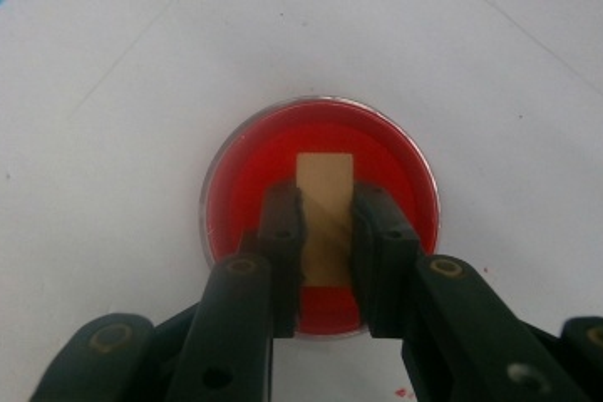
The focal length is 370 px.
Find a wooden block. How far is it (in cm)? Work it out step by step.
Location: (324, 170)
Opposite edges: (324, 154), (324, 285)
Size in pixels = 285 - 154 = 131 px
Actual size ≈ 3.5 cm
Depth = focal length * actual size / size in pixels = 370 * 3.5 / 131 = 9.9 cm
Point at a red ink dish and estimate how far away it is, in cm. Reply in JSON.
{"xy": [307, 124], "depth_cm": 12.1}
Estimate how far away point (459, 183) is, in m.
0.139
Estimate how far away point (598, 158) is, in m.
0.146
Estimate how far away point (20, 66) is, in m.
0.126
